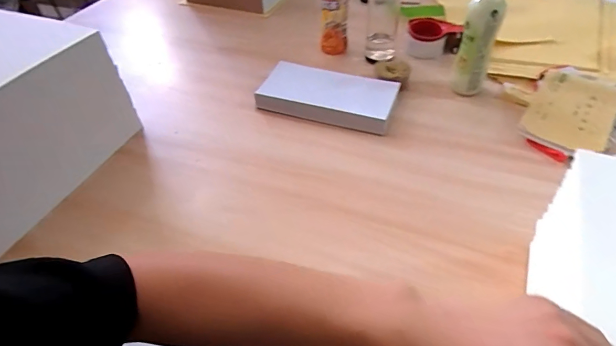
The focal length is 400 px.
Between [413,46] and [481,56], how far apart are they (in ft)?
0.670

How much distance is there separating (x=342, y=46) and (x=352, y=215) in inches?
19.01

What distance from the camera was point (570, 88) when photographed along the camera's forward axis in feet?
2.355

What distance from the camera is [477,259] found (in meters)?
0.540

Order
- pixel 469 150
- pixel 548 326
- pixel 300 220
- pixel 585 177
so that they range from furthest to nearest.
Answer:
pixel 469 150 > pixel 300 220 > pixel 585 177 > pixel 548 326

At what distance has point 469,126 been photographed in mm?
743

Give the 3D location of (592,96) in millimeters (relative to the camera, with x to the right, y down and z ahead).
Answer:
(508, -136, 706)

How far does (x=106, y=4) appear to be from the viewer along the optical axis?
1.264 m

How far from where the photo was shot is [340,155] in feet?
2.253

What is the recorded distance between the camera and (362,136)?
2.359 ft

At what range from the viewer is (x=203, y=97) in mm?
851

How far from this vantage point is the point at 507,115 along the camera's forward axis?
0.748 metres

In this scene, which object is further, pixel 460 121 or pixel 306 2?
pixel 306 2

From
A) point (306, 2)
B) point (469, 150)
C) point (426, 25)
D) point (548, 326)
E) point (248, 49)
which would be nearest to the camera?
point (548, 326)

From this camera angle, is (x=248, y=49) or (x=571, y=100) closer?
(x=571, y=100)

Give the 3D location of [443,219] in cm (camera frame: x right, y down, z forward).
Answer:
(20.2, 7.0, 59.3)

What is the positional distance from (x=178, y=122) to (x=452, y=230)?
555 mm

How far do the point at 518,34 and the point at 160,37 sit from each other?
0.872m

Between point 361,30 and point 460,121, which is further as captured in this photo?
point 361,30

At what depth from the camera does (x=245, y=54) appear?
3.195 feet

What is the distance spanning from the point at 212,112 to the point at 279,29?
39.7cm

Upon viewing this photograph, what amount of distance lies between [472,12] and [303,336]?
64.7 centimetres

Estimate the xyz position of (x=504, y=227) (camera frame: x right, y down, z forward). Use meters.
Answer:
(0.286, 0.079, 0.576)
